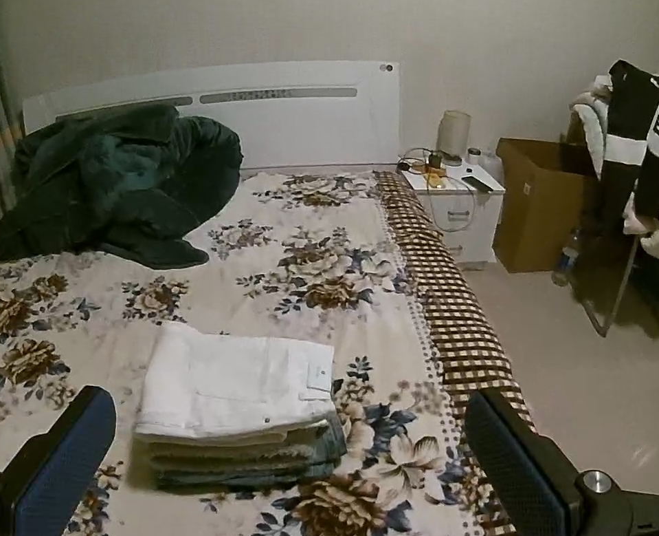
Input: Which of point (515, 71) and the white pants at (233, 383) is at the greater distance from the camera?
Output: Point (515, 71).
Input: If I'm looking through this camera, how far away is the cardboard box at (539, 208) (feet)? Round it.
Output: 6 feet.
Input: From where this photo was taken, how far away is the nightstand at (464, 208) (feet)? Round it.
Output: 6 feet.
